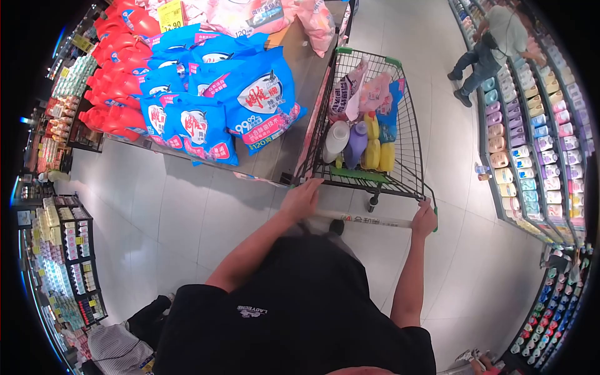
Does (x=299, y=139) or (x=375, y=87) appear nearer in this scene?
(x=299, y=139)

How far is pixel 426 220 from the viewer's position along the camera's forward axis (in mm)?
524

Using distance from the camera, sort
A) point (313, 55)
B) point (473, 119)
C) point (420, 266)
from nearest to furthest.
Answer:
1. point (420, 266)
2. point (313, 55)
3. point (473, 119)

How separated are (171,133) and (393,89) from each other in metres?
1.049

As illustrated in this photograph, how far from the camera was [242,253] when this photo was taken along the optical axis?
0.404 m

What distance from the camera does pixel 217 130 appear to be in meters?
0.529

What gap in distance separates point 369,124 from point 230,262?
0.833m

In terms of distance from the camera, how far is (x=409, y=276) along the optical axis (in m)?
0.463

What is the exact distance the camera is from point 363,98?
2.860ft

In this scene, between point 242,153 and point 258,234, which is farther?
point 242,153

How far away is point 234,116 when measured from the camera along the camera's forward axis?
52.7 cm

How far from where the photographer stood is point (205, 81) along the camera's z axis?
18.21 inches

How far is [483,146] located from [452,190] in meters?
0.654

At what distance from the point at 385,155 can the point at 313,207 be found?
1.735 feet

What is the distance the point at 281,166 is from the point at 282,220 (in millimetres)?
239

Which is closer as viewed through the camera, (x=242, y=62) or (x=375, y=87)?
(x=242, y=62)

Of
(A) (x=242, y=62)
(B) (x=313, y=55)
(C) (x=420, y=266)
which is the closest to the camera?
(A) (x=242, y=62)

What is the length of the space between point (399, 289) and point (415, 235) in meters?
0.178

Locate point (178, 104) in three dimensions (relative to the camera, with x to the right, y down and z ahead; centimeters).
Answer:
(-41.0, -30.2, 46.0)

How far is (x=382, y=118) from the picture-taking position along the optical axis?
0.872 meters

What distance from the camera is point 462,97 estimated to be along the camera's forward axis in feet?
4.099

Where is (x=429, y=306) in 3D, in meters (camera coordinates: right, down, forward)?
(1.291, 1.119, 1.460)

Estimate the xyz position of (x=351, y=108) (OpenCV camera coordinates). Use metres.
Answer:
(0.182, -0.365, 0.701)
